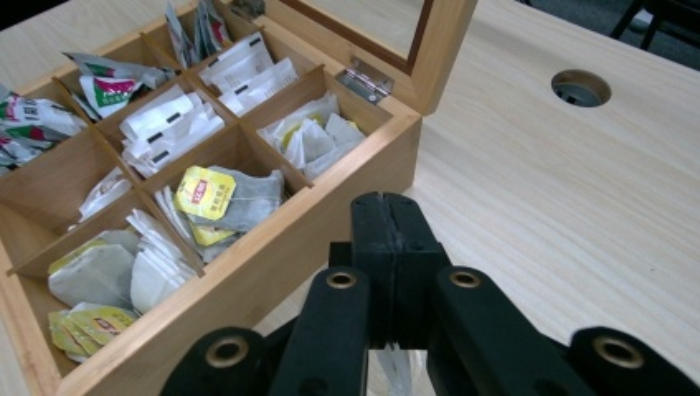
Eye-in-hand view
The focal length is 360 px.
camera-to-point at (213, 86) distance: 26.6 centimetres
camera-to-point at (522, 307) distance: 22.3 centimetres
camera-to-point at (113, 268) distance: 20.3 centimetres
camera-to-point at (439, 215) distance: 26.3 centimetres
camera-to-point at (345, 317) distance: 6.2 centimetres
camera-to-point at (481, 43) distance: 36.3 centimetres
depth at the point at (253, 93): 25.3 centimetres
